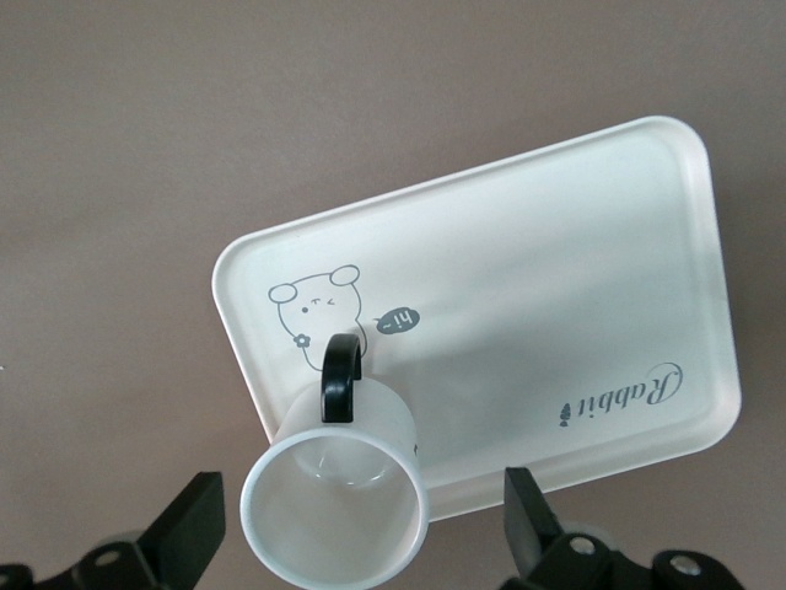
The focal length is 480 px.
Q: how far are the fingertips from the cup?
15.6 cm
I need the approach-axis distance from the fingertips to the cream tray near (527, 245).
13.9 cm
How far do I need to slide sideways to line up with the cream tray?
right 9.1 cm
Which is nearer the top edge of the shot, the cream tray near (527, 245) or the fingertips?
the cream tray near (527, 245)
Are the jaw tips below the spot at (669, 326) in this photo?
yes
